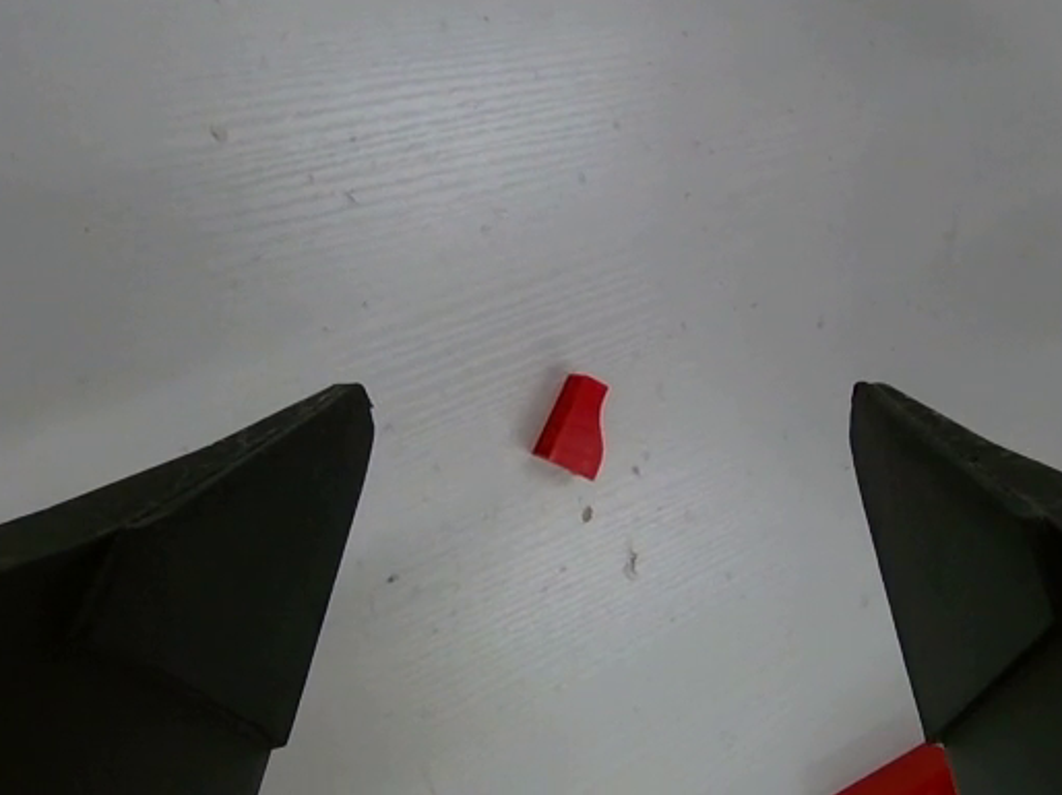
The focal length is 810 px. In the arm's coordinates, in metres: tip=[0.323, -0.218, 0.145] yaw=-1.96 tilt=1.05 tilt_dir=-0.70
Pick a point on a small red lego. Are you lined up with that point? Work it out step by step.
Small red lego: pixel (569, 444)
Spot straight below the gripper: (431, 393)
Gap right in the picture ≈ 0.044 m
Gap up in the picture ≈ -0.019 m
Picture right, in the arm's axes = (cos(yaw), sin(yaw)) = (cos(-1.96), sin(-1.96)) = (-0.379, -0.925)
Picture up, in the arm's axes = (-sin(yaw), cos(yaw)) = (0.925, -0.379)
Move = gap right * picture right + gap up * picture up = 0.044 * (-0.379, -0.925) + (-0.019) * (0.925, -0.379) = (-0.034, -0.033) m
Goal = tip + move = (0.323, -0.218) + (-0.034, -0.033) = (0.289, -0.251) m
Length of the move = sqrt((-0.034)^2 + (-0.033)^2) = 0.047 m
Lined up (within 0.02 m)? 0.047 >= 0.02, so no
